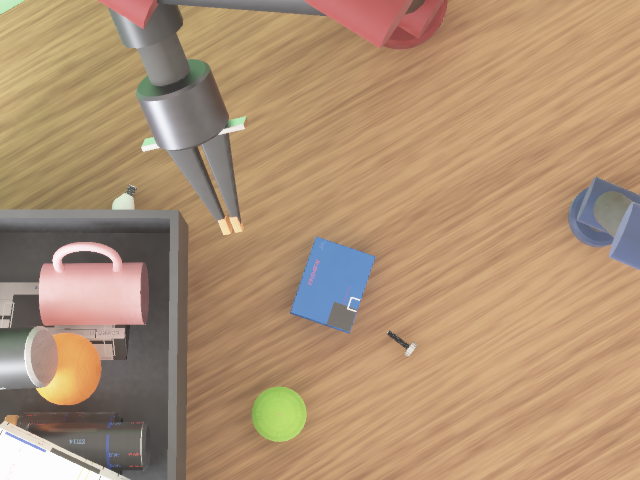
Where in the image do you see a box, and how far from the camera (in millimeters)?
(332, 285), 2269 millimeters

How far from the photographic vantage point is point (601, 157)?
231.3 centimetres

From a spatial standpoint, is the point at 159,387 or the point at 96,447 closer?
the point at 96,447

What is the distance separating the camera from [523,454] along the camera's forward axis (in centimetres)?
228.1

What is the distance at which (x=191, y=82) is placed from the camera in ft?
6.323

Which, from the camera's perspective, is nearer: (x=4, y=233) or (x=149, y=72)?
(x=149, y=72)

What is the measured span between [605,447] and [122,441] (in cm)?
56.1

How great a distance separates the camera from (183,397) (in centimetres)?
222.6

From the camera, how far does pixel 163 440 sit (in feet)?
7.472

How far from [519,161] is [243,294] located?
35.8 centimetres

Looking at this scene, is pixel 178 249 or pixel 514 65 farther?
pixel 514 65

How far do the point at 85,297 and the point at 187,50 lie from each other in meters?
0.340

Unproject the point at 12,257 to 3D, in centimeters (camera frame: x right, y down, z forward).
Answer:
(-35.7, 2.0, 229.6)

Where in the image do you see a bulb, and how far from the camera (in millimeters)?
[125,200], 2282 millimeters

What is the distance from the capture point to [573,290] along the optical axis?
2.299 metres

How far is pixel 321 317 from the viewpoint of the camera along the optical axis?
2.266 meters

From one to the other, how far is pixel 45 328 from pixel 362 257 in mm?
383

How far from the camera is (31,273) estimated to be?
7.528 feet

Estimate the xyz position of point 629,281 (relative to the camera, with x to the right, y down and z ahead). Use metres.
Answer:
(0.360, 0.048, 2.300)
